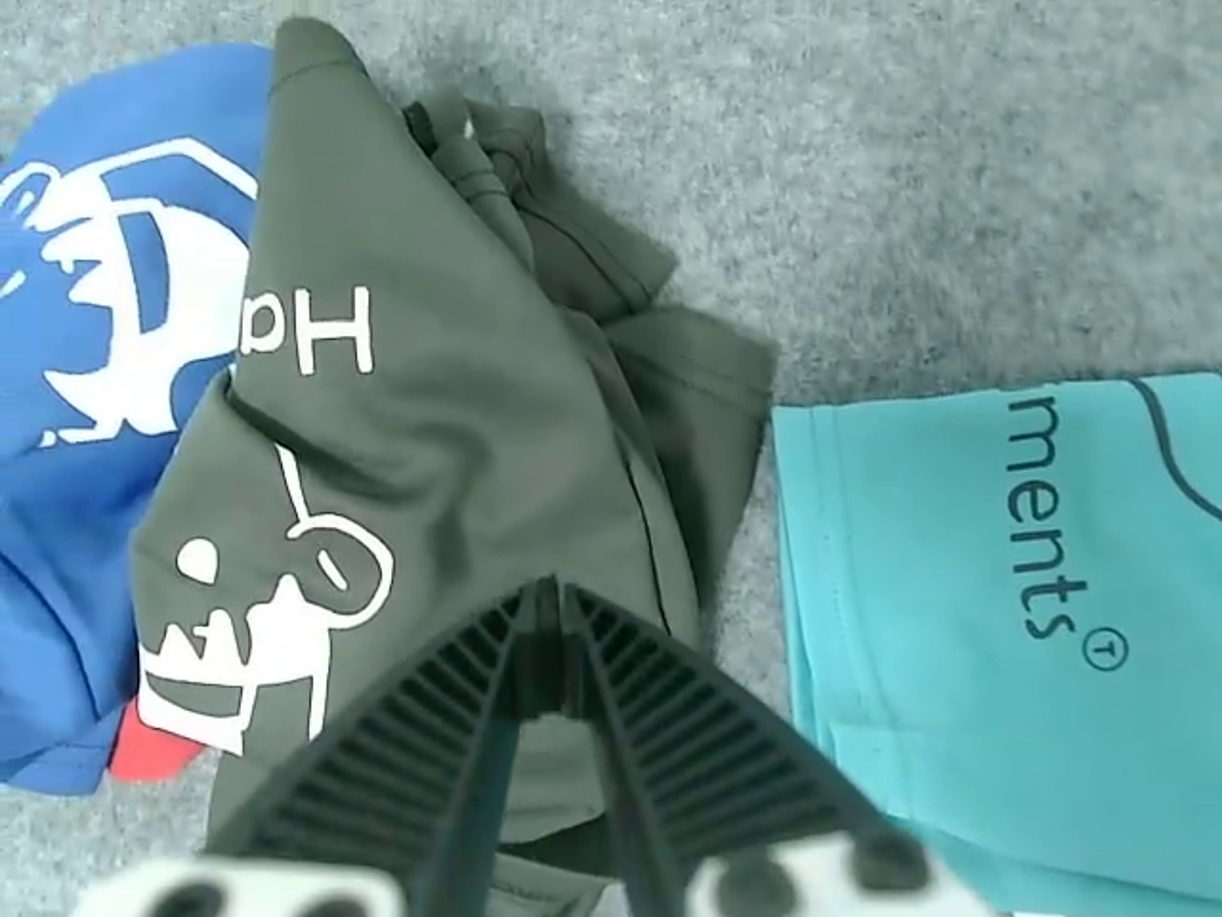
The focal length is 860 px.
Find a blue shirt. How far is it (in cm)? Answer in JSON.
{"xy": [94, 344], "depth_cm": 20.5}
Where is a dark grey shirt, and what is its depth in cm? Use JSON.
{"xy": [440, 480], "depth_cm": 20.3}
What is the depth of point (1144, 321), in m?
0.24
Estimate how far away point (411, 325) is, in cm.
19.8
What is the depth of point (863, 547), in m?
0.25
